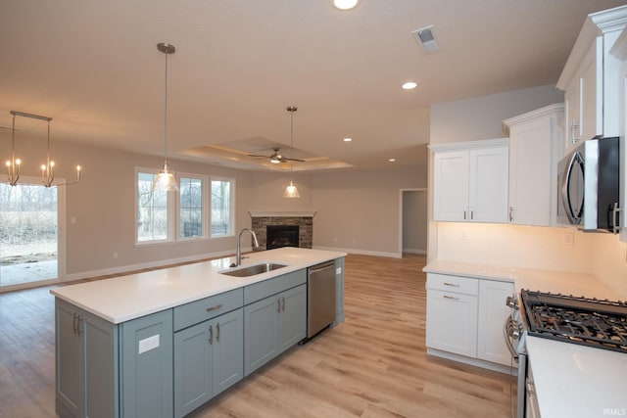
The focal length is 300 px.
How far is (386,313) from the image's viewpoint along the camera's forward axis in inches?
162

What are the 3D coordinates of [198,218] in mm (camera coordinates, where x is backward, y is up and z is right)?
(-7918, -263, -3088)

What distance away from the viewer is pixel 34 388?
2.43 metres

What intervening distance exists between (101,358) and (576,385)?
2248mm

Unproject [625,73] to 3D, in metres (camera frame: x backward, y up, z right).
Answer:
(-1.23, 0.56, 1.30)

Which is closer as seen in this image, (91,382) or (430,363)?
(91,382)

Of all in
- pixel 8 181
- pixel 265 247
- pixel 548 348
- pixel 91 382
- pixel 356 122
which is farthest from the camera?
pixel 265 247

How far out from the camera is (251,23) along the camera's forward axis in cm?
189

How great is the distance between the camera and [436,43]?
209 cm

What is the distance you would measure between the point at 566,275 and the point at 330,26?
113 inches

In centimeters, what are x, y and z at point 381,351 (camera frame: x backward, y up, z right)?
(-305, -148, 70)

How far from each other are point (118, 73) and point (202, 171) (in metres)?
5.42

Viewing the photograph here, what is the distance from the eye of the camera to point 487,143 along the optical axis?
2740 mm

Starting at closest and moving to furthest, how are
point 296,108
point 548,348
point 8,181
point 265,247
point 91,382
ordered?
point 548,348 < point 91,382 < point 296,108 < point 8,181 < point 265,247

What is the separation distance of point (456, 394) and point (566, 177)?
1.86 metres

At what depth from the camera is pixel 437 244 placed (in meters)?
3.37

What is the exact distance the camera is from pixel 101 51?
225 centimetres

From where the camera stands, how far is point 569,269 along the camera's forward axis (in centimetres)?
272

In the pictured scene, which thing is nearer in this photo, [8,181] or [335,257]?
[335,257]

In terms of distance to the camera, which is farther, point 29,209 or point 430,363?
point 29,209

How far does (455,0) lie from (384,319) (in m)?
3.47

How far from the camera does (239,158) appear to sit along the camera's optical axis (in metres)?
7.65

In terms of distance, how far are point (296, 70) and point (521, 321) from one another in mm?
2429
